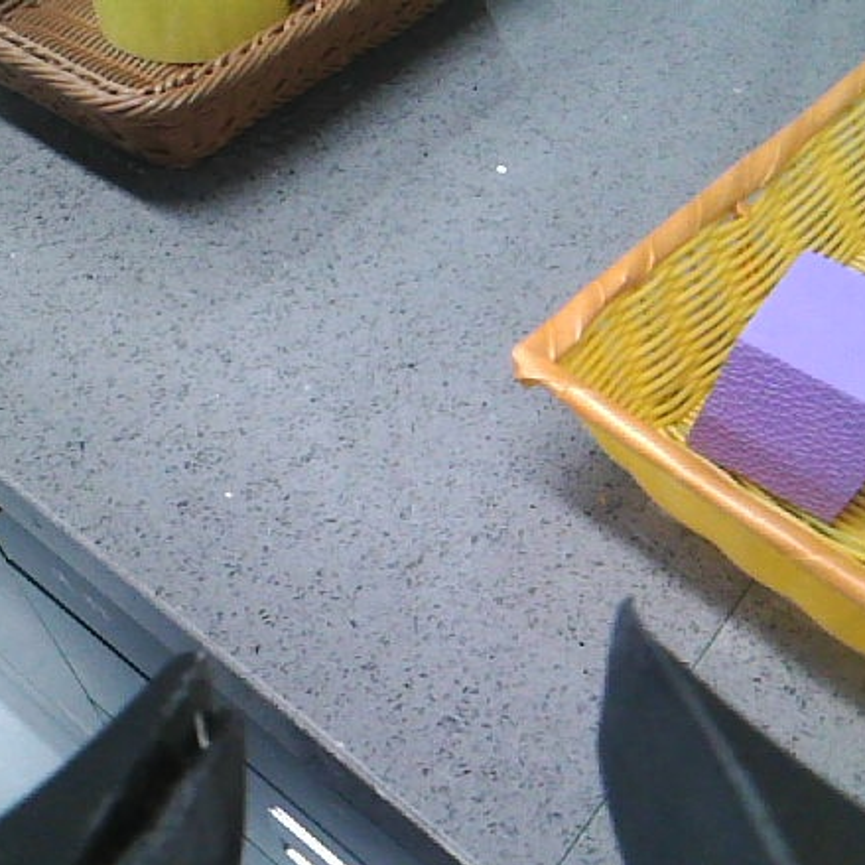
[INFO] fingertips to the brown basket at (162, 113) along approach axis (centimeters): 36.2
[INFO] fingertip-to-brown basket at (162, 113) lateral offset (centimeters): 11.0 to the left
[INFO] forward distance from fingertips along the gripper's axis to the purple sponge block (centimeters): 21.1
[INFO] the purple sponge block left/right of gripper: right
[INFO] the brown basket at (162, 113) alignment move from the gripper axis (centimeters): 11.0 to the left, then 5.9 up
